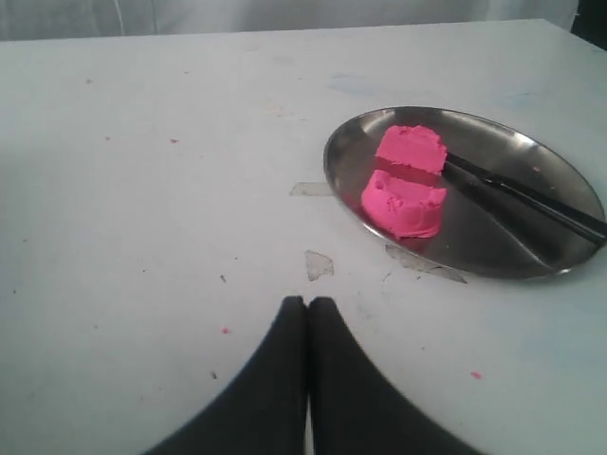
### Find the distance between the spot at pixel column 169, row 356 and the camera. Answer in cm. Digits only.
27.7

### Verify: the spot at pixel column 405, row 416 has smaller depth from the camera than the spot at pixel column 391, row 275. Answer yes or no.
yes

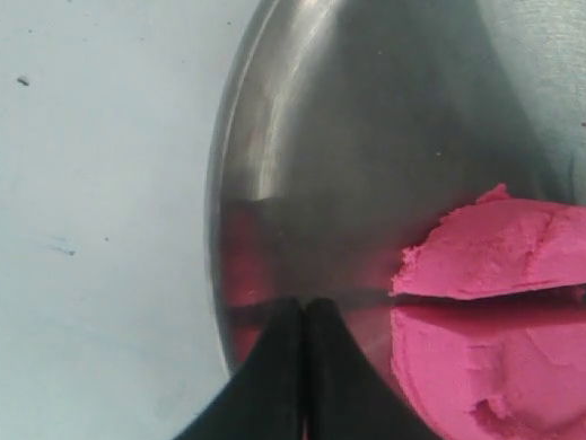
### Find the distance between the spot at pixel column 105, row 137 and the camera. Answer in cm. Digits only.
15.1

### Verify: the spot at pixel column 329, row 344 has smaller depth from the camera than the spot at pixel column 293, row 41. Answer yes or no.
yes

